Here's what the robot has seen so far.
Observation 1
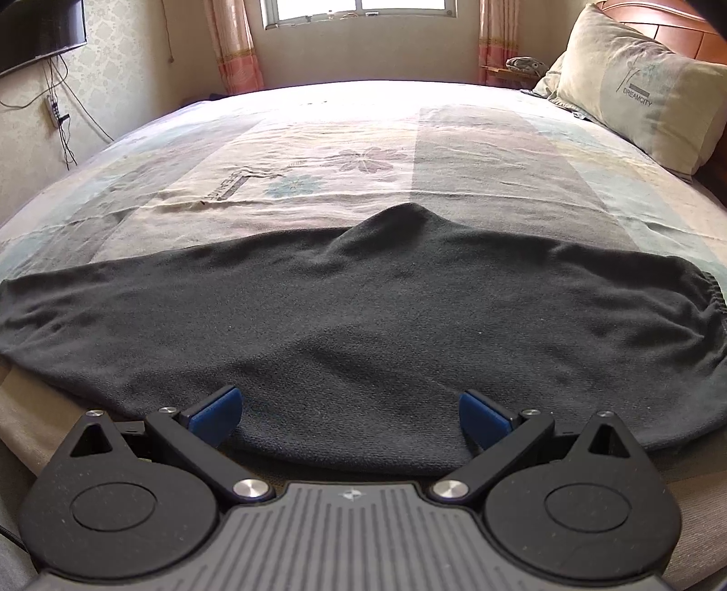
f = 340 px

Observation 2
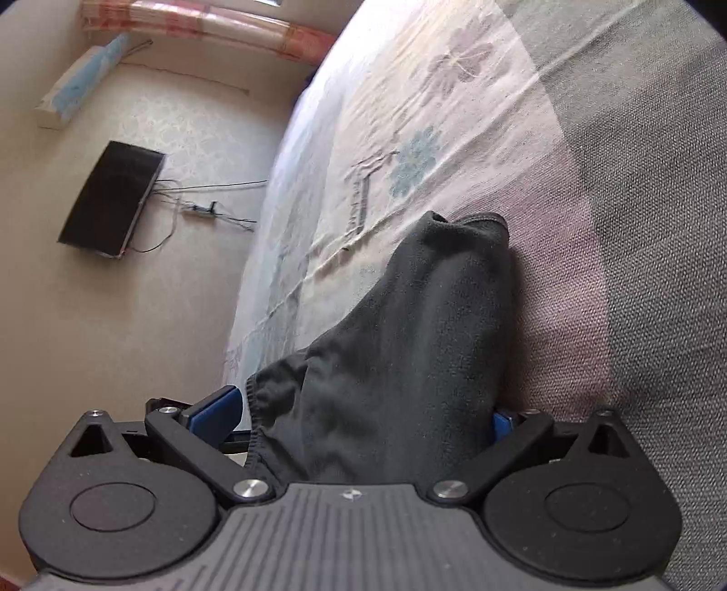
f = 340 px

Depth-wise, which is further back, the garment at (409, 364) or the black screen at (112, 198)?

The black screen, I'd say.

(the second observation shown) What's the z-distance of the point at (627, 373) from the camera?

Looks like 8.2 centimeters.

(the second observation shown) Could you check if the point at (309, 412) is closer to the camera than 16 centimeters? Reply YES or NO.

NO

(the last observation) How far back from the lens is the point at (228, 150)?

Estimated at 200.9 centimeters.

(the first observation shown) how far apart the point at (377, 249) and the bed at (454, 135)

Looks like 36.2 centimeters.

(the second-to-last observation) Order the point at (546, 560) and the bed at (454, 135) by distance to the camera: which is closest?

Going with the point at (546, 560).

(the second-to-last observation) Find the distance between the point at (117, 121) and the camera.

Close to 150.2 centimeters.

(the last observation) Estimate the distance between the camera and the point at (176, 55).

It's about 183.5 centimeters away.

